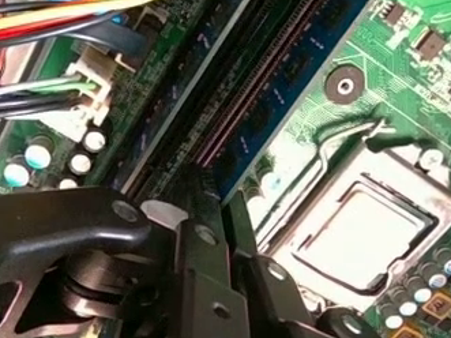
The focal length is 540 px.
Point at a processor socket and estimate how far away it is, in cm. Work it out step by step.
Position in the image: (369, 221)
Opposite edges: (306, 287), (419, 169)
Size in the image = sqrt((419 - 306)^2 + (287 - 169)^2) = 163 px
Physical size ≈ 5.5 cm
Distance = focal length * physical size / size in the image = 540 * 5.5 / 163 = 18.2 cm
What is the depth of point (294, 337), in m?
0.101
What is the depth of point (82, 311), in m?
0.116
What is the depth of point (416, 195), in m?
0.176
